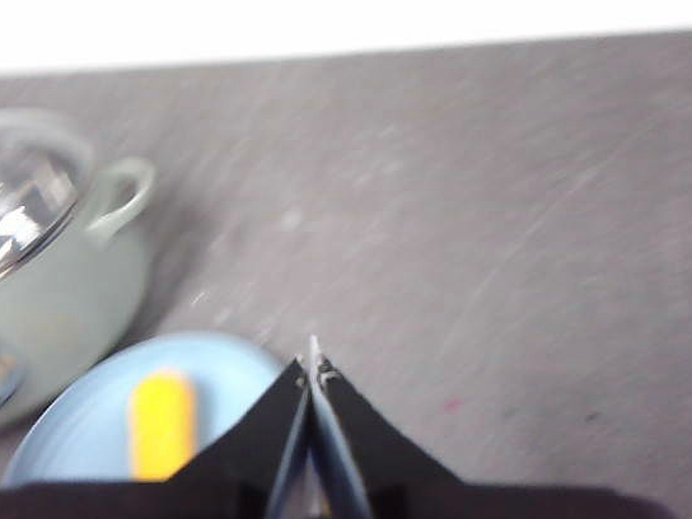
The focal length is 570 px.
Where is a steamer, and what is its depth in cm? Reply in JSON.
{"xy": [34, 275], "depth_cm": 36.9}
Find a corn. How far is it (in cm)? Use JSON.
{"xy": [163, 421], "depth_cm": 37.6}
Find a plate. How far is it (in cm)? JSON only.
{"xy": [73, 434], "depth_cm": 41.3}
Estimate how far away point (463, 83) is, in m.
0.67
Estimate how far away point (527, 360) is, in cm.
40.7
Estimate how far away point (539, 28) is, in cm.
71.1
